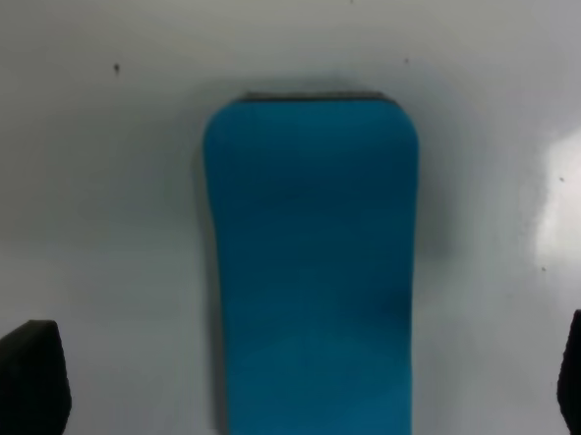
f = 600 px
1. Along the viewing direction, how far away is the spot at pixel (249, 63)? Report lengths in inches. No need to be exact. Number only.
7
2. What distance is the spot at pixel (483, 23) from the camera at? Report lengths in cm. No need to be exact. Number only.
16
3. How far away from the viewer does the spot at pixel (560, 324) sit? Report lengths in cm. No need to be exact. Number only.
18
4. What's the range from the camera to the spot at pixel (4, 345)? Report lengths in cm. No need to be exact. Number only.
10
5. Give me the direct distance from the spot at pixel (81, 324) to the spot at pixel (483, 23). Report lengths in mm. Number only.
147
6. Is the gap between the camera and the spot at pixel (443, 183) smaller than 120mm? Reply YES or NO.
NO
